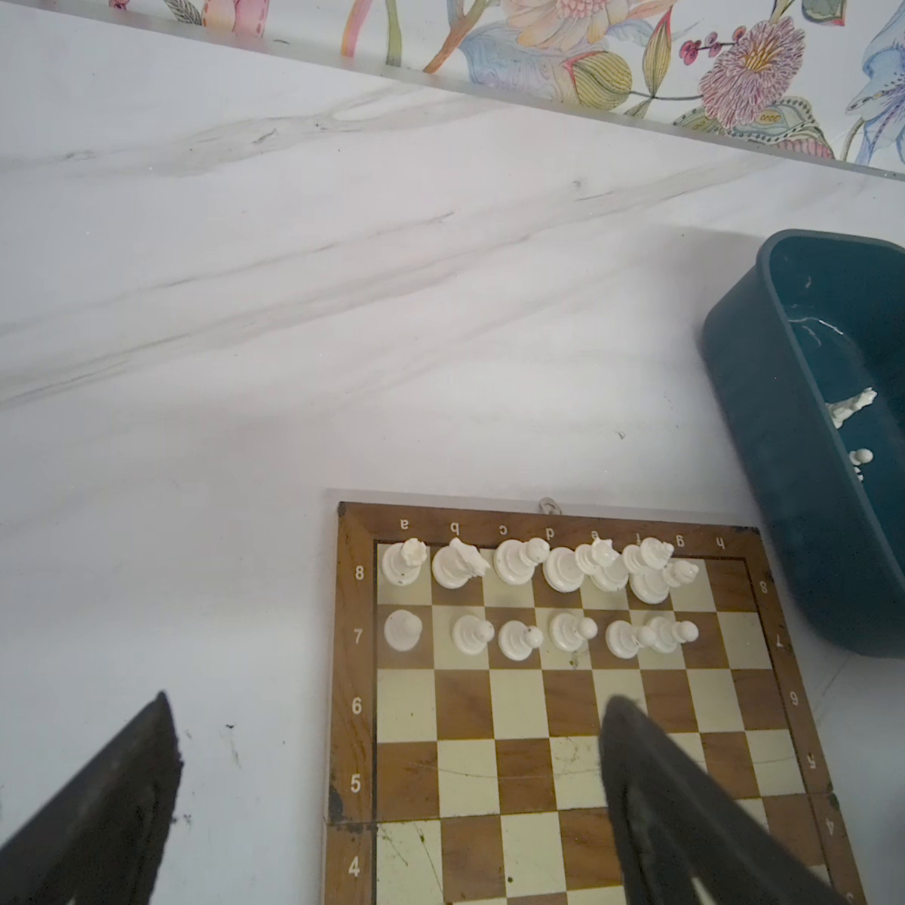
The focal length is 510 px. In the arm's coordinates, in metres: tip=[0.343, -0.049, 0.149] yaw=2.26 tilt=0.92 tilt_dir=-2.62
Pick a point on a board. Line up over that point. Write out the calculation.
Board: at (466, 793)
Going straight down, the gripper lands at: (318, 712)
Offset right in the picture ≈ 0.060 m
Offset up in the picture ≈ -0.028 m
Picture right, in the arm's axes = (cos(yaw), sin(yaw)) = (cos(2.26), sin(2.26)) = (-0.636, 0.772)
Picture up, in the arm's axes = (-sin(yaw), cos(yaw)) = (-0.772, -0.636)
Move = offset right × picture right + offset up × picture up = 0.060 × (-0.636, 0.772) + (-0.028) × (-0.772, -0.636) = (-0.017, 0.064) m
New position = tip + move = (0.343, -0.049) + (-0.017, 0.064) = (0.326, 0.015) m
Length of the move = √((-0.017)² + 0.064²) = 0.066 m
Already lined up (within 0.02 m)? 0.066 ≥ 0.02, so no
